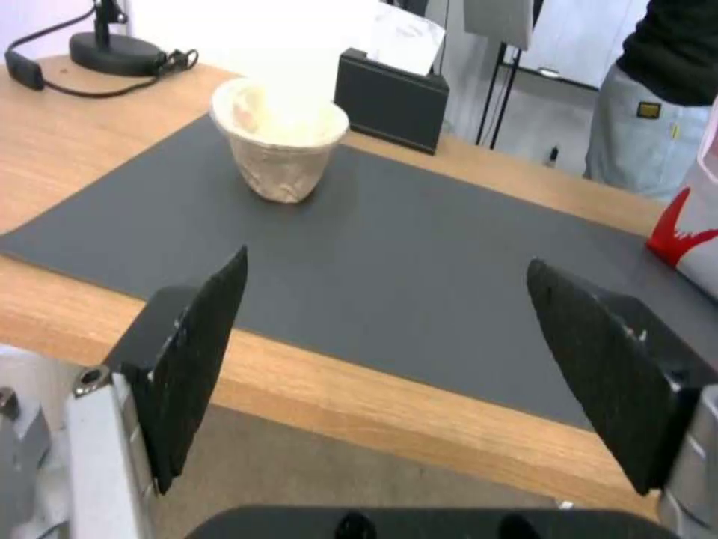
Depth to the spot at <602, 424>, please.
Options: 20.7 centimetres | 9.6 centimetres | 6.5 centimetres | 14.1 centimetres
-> 9.6 centimetres
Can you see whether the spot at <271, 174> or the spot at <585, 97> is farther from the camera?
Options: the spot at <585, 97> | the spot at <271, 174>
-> the spot at <585, 97>
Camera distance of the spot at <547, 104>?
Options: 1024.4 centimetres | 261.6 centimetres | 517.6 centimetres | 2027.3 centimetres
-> 261.6 centimetres
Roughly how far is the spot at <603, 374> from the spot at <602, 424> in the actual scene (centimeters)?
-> 1.0 centimetres
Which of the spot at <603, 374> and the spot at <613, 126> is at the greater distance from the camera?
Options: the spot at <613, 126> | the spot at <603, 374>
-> the spot at <613, 126>
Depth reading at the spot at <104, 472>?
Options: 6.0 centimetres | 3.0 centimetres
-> 6.0 centimetres
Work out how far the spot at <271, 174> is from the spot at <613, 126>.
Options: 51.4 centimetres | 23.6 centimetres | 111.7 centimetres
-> 111.7 centimetres
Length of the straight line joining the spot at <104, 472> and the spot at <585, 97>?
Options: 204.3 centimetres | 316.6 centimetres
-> 316.6 centimetres
